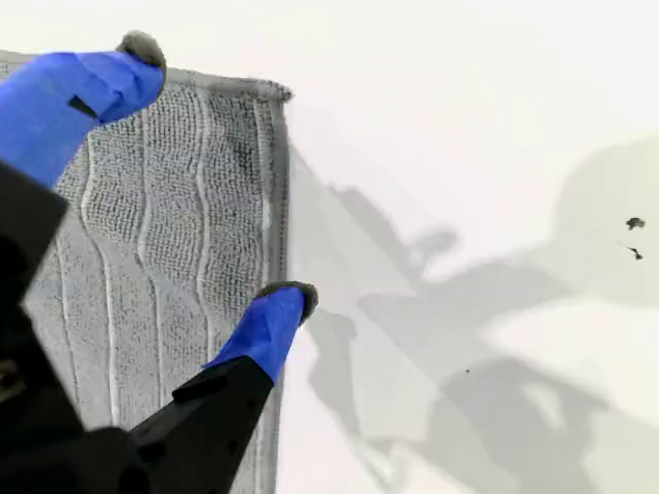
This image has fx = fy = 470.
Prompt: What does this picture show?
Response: A gripper with blue-covered fingers with dark tips is held over a grey striped cloth lying on a white surface.

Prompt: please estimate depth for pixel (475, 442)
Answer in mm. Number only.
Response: 173

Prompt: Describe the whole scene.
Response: A grey cloth with lighter stripes lies on the left side of a plain white surface, with a black gripper whose two fingers are wrapped in blue reaching over it. Grey shadows fall across the surface to the right of the cloth. There are also a few small dark marks on the white surface near the right side.

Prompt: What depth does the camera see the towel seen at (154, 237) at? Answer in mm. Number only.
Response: 181

